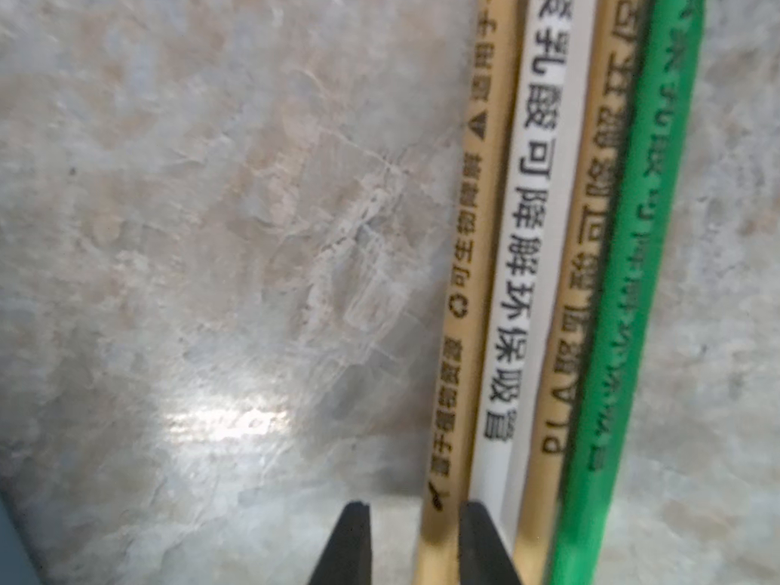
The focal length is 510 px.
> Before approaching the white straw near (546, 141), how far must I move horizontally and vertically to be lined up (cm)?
1.7 cm to the right, 6.5 cm up
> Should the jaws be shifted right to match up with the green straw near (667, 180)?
yes
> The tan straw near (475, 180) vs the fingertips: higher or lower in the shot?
higher
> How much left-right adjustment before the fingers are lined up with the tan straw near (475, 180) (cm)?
0.6 cm to the right
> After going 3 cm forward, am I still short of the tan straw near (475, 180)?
no
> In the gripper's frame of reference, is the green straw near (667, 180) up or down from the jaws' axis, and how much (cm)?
5.8 cm up
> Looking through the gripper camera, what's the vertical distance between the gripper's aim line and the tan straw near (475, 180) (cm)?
5.9 cm up
